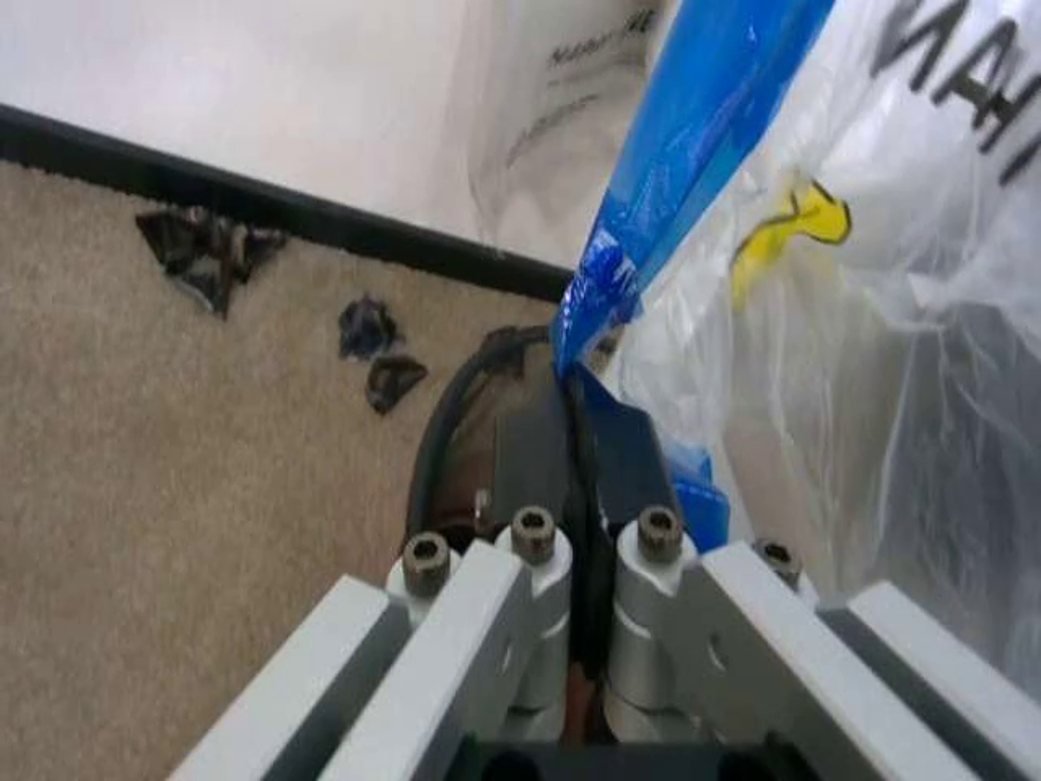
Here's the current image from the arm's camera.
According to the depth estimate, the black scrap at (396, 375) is 570 mm from the camera.
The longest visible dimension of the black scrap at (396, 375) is 60 mm.
